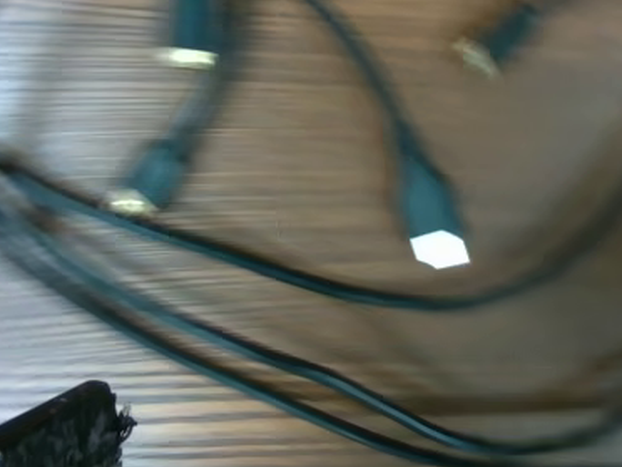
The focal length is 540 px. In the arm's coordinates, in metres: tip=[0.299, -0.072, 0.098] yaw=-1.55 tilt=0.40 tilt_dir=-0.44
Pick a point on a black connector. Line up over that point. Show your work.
Black connector: pixel (142, 196)
Going straight down, the gripper lands at: (326, 283)
Gap right in the image ≈ -0.061 m
Gap up in the image ≈ 0.033 m
Image right, in the arm's axes = (cos(yaw), sin(yaw)) = (cos(-1.55), sin(-1.55)) = (0.021, -1.000)
Image up, in the arm's axes = (-sin(yaw), cos(yaw)) = (1.000, 0.021)
Move = gap right × image right + gap up × image up = -0.061 × (0.021, -1.000) + 0.033 × (1.000, 0.021) = (0.032, 0.062) m
New position = tip + move = (0.299, -0.072) + (0.032, 0.062) = (0.331, -0.010) m
Length of the move = √(0.032² + 0.062²) = 0.070 m
Lined up before the move (within 0.02 m)? 0.070 ≥ 0.02, so no
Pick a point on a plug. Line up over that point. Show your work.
Plug: pixel (433, 223)
Going straight down, the gripper lands at: (326, 283)
Gap right in the image ≈ 0.039 m
Gap up in the image ≈ 0.023 m
Image right, in the arm's axes = (cos(yaw), sin(yaw)) = (cos(-1.55), sin(-1.55)) = (0.021, -1.000)
Image up, in the arm's axes = (-sin(yaw), cos(yaw)) = (1.000, 0.021)
Move = gap right × image right + gap up × image up = 0.039 × (0.021, -1.000) + 0.023 × (1.000, 0.021) = (0.024, -0.039) m
New position = tip + move = (0.299, -0.072) + (0.024, -0.039) = (0.323, -0.111) m
Length of the move = √(0.024² + (-0.039)²) = 0.046 m
Lined up before the move (within 0.02 m)? 0.046 ≥ 0.02, so no
